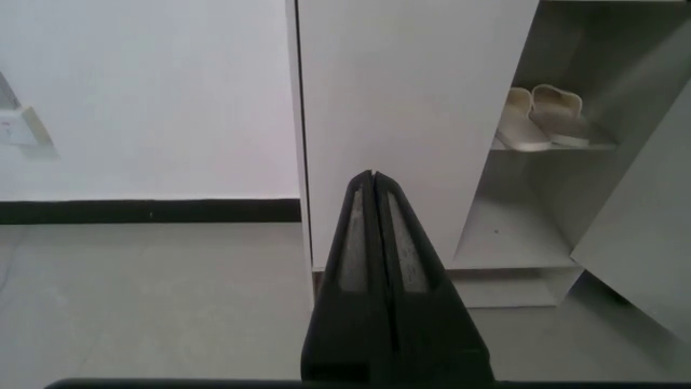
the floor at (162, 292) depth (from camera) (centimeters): 66
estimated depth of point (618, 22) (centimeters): 49
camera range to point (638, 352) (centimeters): 60
